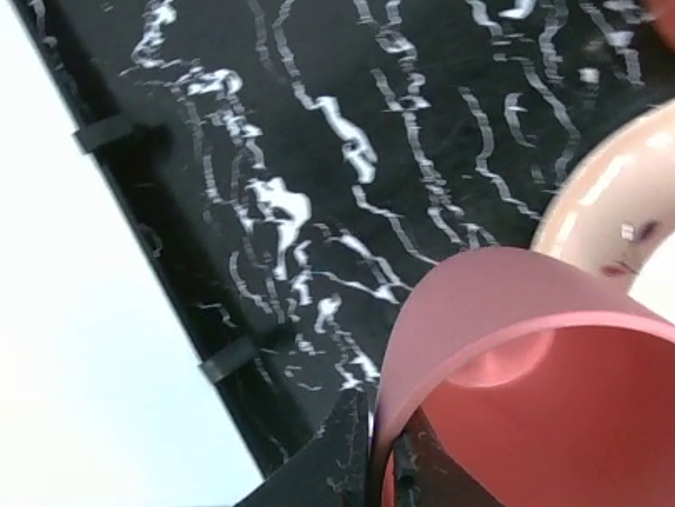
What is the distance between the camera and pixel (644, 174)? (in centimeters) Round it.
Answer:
30 centimeters.
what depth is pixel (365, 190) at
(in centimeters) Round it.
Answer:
36 centimeters.
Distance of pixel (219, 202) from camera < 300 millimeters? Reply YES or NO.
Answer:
NO.
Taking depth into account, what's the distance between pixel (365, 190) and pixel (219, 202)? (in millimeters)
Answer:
89 millimeters.
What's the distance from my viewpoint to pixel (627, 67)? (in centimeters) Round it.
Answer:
31 centimeters.
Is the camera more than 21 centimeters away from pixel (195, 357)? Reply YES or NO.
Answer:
YES.
